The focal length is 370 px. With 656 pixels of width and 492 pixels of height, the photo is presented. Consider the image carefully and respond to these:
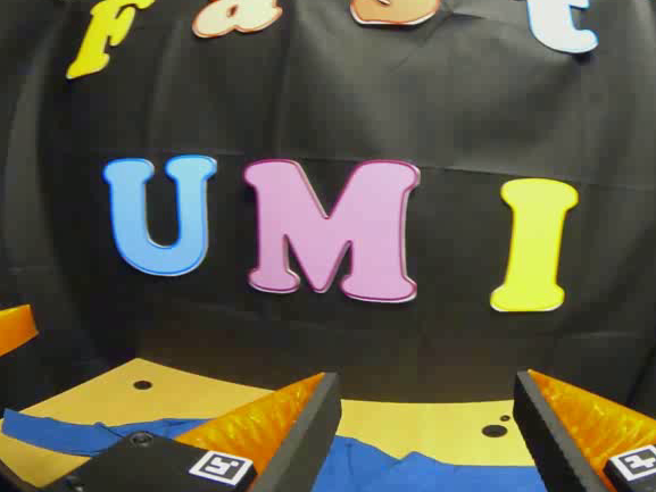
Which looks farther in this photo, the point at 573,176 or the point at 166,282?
the point at 166,282

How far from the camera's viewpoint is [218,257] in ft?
2.647

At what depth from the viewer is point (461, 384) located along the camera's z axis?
74.5cm

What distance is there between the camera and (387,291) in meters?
0.716

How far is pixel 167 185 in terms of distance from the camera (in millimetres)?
795

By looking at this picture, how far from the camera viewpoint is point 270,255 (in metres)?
0.764

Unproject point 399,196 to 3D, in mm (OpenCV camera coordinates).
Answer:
(134, -107, 672)

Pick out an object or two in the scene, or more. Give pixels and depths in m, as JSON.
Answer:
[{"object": "bench", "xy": [463, 422], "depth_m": 0.669}, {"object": "sleeve", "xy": [463, 481], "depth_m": 0.461}]

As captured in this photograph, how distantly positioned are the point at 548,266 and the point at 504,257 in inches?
3.97

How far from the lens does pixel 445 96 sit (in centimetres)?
63.5

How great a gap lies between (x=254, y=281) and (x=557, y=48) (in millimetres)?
894

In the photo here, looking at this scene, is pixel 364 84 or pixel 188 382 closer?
pixel 364 84

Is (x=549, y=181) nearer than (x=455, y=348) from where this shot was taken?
Yes

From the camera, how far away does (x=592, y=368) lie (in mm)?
650

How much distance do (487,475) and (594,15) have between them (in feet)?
3.739

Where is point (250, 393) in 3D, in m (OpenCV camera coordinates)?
(-0.214, 0.417, 0.843)

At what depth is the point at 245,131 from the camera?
74.3 cm

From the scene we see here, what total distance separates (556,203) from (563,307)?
0.257 metres
